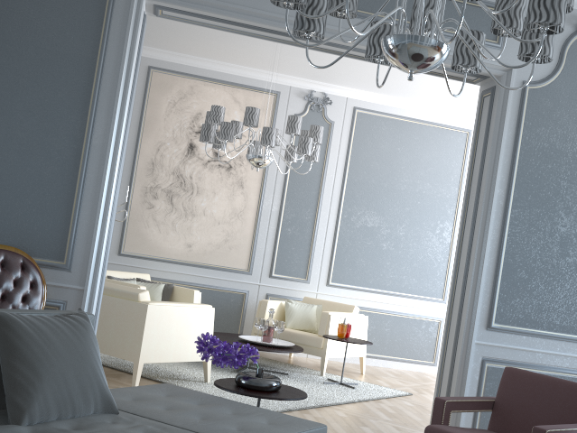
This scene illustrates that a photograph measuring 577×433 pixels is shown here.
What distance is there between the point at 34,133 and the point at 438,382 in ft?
8.66

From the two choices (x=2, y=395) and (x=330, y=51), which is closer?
(x=2, y=395)

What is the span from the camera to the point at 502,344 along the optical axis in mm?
4495

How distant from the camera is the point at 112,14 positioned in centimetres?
417

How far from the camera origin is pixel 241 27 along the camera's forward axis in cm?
445

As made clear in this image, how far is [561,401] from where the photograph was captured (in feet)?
11.3

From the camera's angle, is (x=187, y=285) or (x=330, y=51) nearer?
(x=330, y=51)

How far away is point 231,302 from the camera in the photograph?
7.89 meters

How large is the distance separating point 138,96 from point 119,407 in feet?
17.5

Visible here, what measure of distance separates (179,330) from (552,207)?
100 inches

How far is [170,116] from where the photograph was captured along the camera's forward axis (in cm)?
783

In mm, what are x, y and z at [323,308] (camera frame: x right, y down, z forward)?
(334, 867, 7541)

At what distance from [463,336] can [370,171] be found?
12.6ft

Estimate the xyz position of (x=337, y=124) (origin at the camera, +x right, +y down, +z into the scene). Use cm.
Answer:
(49, -93, 810)

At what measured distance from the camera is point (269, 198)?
7.97 metres

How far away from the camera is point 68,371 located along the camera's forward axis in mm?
2545

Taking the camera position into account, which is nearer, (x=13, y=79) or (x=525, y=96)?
(x=13, y=79)

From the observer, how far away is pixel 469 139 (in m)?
8.33

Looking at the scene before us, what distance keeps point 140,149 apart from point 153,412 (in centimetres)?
522

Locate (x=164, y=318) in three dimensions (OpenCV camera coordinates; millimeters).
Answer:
(-809, 673, 5287)

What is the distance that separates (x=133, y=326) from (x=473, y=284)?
2191 millimetres

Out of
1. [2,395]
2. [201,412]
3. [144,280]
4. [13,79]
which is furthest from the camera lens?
[144,280]

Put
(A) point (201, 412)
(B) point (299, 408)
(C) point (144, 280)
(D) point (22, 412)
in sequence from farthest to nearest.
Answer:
(C) point (144, 280)
(B) point (299, 408)
(A) point (201, 412)
(D) point (22, 412)
